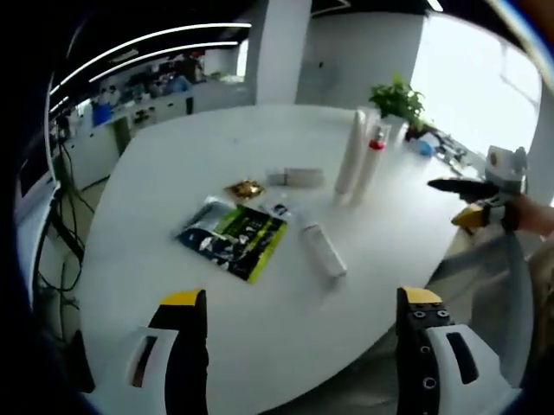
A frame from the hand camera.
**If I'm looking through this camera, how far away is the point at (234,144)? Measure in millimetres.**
500

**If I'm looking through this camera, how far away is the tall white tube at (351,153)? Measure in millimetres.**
271

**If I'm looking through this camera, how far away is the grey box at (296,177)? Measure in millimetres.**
367

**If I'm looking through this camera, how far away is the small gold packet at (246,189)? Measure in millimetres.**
347

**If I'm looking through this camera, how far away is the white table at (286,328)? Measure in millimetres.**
177

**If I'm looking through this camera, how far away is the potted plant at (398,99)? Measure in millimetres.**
739

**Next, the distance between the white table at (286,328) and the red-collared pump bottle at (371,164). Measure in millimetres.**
298

